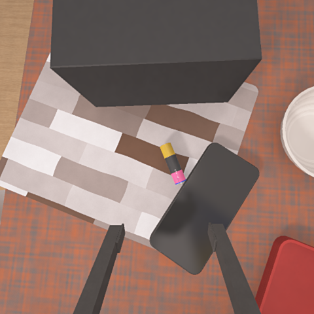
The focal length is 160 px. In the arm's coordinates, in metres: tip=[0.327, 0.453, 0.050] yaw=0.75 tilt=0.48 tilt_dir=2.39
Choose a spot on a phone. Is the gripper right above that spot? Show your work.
Phone: at (202, 205)
Where the gripper would land: (169, 202)
Error right in the picture ≈ 0.039 m
Error up in the picture ≈ -0.002 m
Picture right, in the arm's axes = (cos(yaw), sin(yaw)) = (cos(0.75), sin(0.75)) = (0.732, 0.682)
Picture up, in the arm's axes = (-sin(yaw), cos(yaw)) = (-0.682, 0.732)
Move = error right · picture right + error up · picture up = 0.039 · (0.732, 0.682) + (-0.002) · (-0.682, 0.732) = (0.030, 0.025) m
Goal = tip + move = (0.327, 0.453) + (0.030, 0.025) = (0.357, 0.478) m
Length of the move = √(0.030² + 0.025²) = 0.039 m
Lined up (within 0.02 m)? 0.039 ≥ 0.02, so no
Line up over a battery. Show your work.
Battery: at (173, 164)
Where the gripper would land: (169, 202)
Error right in the picture ≈ 0.005 m
Error up in the picture ≈ 0.048 m
Picture right, in the arm's axes = (cos(yaw), sin(yaw)) = (cos(0.75), sin(0.75)) = (0.732, 0.682)
Picture up, in the arm's axes = (-sin(yaw), cos(yaw)) = (-0.682, 0.732)
Move = error right · picture right + error up · picture up = 0.005 · (0.732, 0.682) + 0.048 · (-0.682, 0.732) = (-0.029, 0.039) m
Goal = tip + move = (0.327, 0.453) + (-0.029, 0.039) = (0.298, 0.492) m
Length of the move = √((-0.029)² + 0.039²) = 0.049 m
Lined up before the move (within 0.02 m)? 0.049 ≥ 0.02, so no
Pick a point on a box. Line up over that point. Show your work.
Box: at (155, 50)
Where the gripper would land: (169, 202)
Error right in the picture ≈ -0.009 m
Error up in the picture ≈ 0.137 m
Picture right, in the arm's axes = (cos(yaw), sin(yaw)) = (cos(0.75), sin(0.75)) = (0.732, 0.682)
Picture up, in the arm's axes = (-sin(yaw), cos(yaw)) = (-0.682, 0.732)
Move = error right · picture right + error up · picture up = -0.009 · (0.732, 0.682) + 0.137 · (-0.682, 0.732) = (-0.100, 0.094) m
Goal = tip + move = (0.327, 0.453) + (-0.100, 0.094) = (0.227, 0.547) m
Length of the move = √((-0.100)² + 0.094²) = 0.137 m
Lined up before the move (within 0.02 m)? 0.137 ≥ 0.02, so no
